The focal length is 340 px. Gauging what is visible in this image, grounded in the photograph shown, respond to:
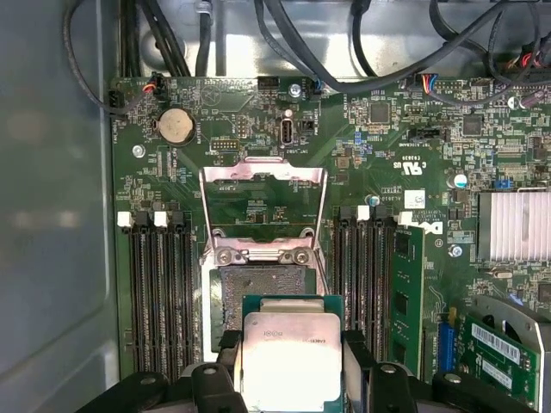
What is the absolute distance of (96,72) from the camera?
19.2 cm

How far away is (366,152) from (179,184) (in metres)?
0.12

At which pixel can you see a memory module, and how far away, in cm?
(405, 293), 19.3 cm

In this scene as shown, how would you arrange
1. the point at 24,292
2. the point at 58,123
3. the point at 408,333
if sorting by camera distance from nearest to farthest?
the point at 24,292 → the point at 58,123 → the point at 408,333

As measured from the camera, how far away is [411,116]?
20.9 centimetres

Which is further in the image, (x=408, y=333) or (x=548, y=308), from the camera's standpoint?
(x=548, y=308)

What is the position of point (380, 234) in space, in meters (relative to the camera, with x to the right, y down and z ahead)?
(0.065, 0.015, 0.207)

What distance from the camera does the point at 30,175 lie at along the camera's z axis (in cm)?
13.8

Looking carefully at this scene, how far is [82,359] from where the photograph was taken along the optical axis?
0.573ft

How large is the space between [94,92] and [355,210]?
163 millimetres

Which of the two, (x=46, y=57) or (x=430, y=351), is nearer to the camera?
(x=46, y=57)

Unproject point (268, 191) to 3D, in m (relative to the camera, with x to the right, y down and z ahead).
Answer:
(-0.003, -0.012, 0.209)

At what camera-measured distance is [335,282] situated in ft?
0.69

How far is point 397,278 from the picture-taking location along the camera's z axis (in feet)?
0.65

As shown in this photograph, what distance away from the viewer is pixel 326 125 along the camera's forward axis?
0.682 feet

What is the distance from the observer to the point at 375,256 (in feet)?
0.68

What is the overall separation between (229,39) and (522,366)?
0.779ft

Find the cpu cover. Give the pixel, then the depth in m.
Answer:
(263, 169), 0.207 m

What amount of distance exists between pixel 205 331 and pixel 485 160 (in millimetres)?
204
